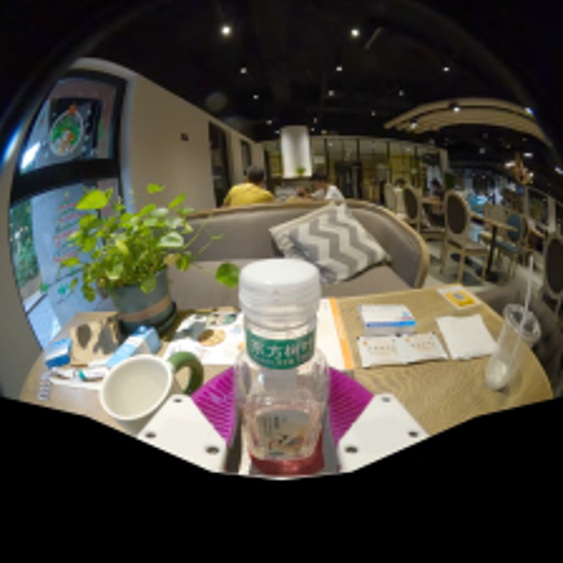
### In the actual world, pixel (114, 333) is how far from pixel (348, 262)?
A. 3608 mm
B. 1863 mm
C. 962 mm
C

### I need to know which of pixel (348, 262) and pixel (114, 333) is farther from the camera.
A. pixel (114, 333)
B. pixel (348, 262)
B

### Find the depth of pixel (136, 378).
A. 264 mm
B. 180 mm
B

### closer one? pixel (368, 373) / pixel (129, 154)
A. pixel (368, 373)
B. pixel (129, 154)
A

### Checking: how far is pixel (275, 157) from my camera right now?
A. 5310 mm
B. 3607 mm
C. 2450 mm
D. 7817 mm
A

